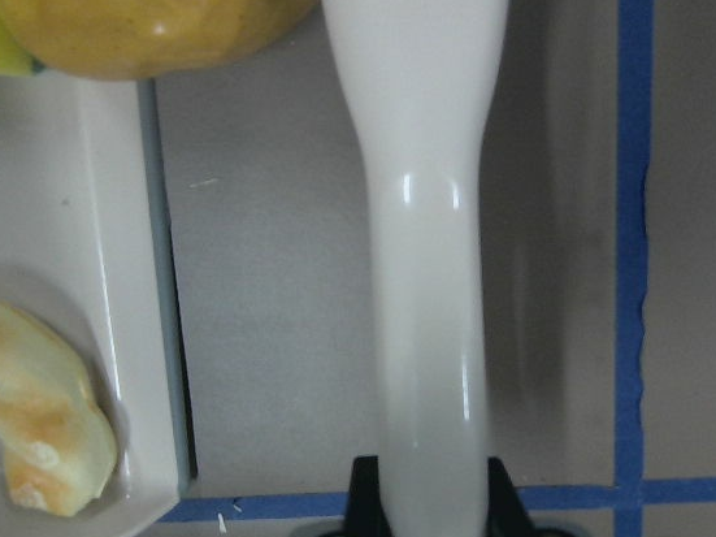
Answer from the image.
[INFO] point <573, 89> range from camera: 17.6cm
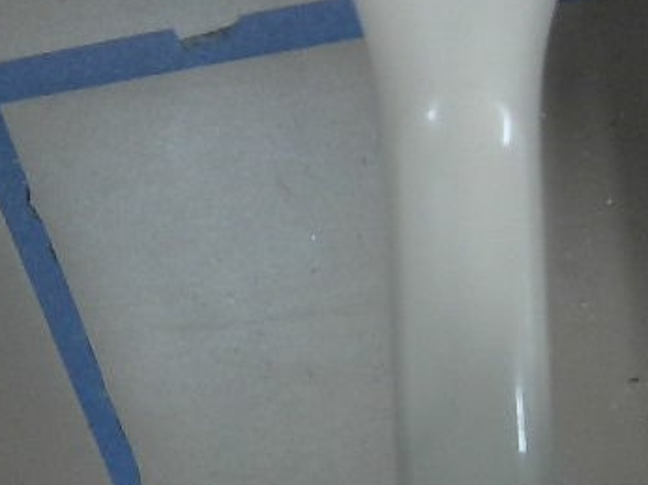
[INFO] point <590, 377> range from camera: 23.2cm
